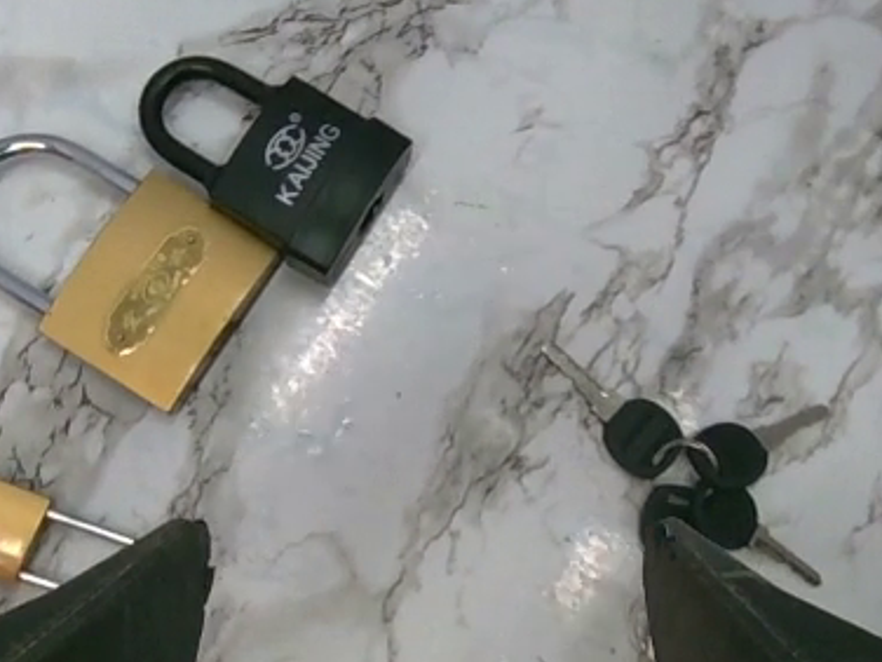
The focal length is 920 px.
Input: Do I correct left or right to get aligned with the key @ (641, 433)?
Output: right
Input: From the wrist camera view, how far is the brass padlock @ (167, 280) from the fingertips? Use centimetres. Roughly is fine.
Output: 19 centimetres
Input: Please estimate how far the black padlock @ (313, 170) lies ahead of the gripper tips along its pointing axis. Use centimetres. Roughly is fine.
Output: 18 centimetres
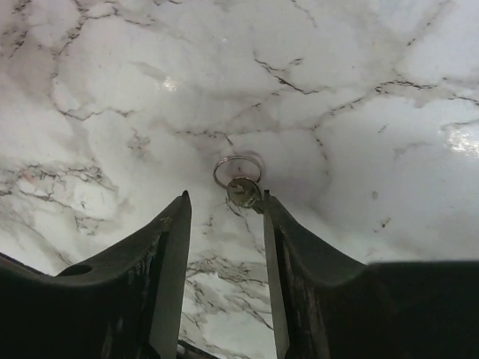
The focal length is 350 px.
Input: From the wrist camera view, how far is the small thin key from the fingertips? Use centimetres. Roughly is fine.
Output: 2 centimetres
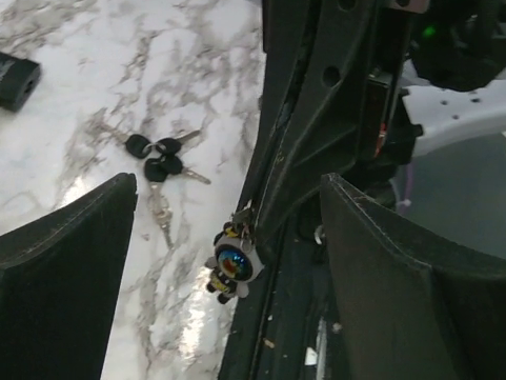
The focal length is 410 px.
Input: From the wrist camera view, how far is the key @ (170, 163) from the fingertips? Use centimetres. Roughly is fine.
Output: 31 centimetres
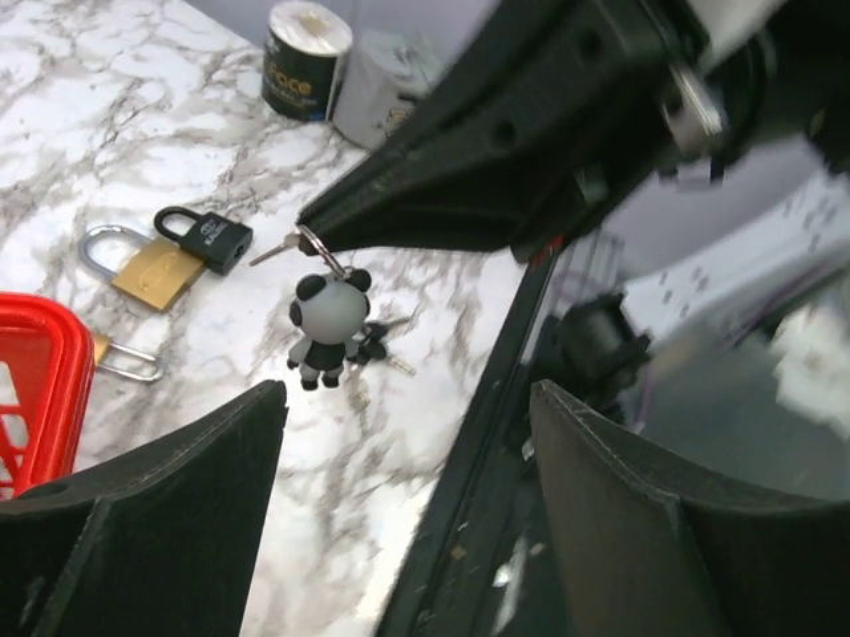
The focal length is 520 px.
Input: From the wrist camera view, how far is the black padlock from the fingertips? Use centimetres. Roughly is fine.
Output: 42 centimetres
